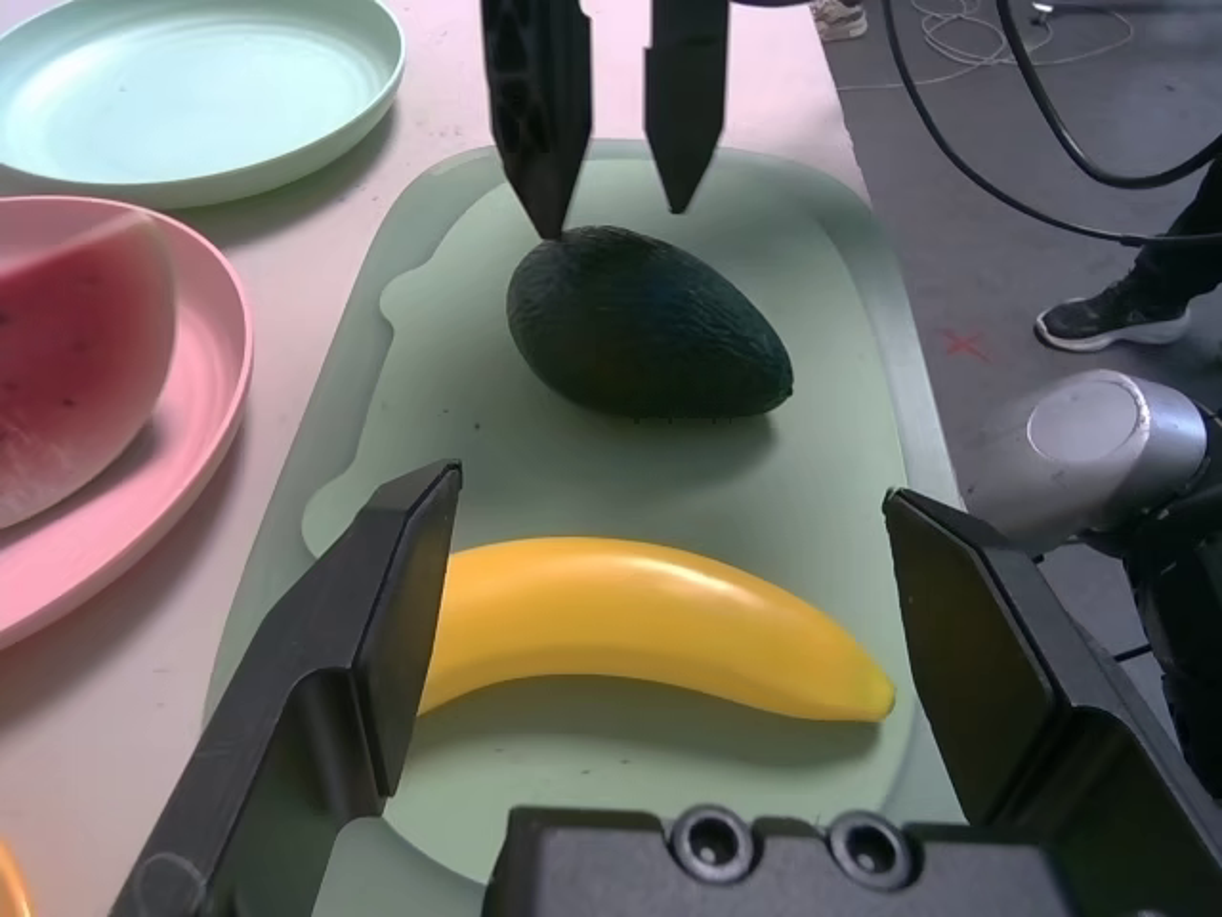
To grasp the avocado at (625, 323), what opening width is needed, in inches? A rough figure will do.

2 inches

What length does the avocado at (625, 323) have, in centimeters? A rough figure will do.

8 centimeters

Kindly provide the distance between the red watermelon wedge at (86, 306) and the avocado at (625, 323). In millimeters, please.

146 millimeters

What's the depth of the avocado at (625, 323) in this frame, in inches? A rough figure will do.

9 inches

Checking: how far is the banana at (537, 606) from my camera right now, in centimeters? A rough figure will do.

17 centimeters

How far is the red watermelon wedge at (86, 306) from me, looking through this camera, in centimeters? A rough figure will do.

20 centimeters

